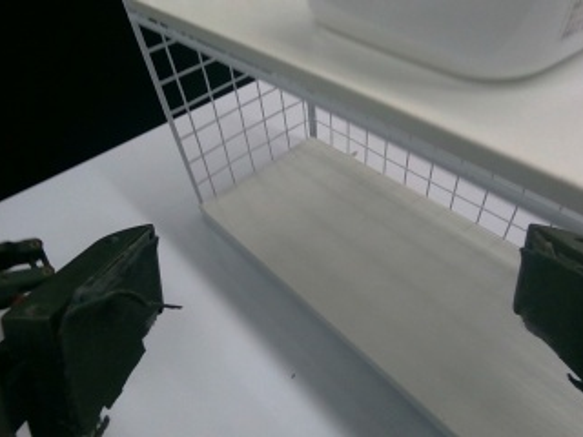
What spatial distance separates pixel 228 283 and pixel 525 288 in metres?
0.28

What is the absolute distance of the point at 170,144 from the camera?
0.50 meters

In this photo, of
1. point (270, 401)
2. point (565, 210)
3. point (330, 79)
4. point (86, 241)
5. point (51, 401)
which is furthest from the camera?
point (86, 241)

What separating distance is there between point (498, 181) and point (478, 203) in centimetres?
27.3

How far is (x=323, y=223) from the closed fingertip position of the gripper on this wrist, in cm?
24.3

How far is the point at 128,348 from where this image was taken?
7.8 centimetres

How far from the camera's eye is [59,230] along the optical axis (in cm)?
41.3

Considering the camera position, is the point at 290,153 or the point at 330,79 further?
the point at 290,153

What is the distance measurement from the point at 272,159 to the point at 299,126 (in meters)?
0.07

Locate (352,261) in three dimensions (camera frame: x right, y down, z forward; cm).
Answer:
(5.0, 3.5, 32.0)

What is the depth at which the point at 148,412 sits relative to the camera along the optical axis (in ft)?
0.90

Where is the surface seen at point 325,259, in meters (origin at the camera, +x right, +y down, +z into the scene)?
(0.028, 0.034, 0.326)

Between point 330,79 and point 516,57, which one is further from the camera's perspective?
point 330,79

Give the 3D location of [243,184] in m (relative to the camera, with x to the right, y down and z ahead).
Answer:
(-0.048, -0.034, 0.404)

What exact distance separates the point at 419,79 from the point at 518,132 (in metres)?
0.04

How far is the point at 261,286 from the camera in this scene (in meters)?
0.33

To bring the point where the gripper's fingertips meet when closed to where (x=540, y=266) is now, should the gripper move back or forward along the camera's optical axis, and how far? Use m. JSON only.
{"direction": "back", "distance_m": 0.031}

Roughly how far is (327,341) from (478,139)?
213mm

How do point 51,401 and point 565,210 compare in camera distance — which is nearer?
point 51,401

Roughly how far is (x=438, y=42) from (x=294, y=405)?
23.2cm

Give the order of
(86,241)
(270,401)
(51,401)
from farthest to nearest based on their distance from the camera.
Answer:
(86,241), (270,401), (51,401)

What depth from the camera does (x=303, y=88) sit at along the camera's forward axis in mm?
166

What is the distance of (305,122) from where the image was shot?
1.573 ft

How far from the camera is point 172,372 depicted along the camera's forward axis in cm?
29.2

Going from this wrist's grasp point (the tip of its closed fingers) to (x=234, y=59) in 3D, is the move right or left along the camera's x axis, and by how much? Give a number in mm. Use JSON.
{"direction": "left", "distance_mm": 41}

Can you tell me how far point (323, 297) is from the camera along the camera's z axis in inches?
11.82

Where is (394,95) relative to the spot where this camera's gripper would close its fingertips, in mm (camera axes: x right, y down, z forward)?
(23, -49, 23)
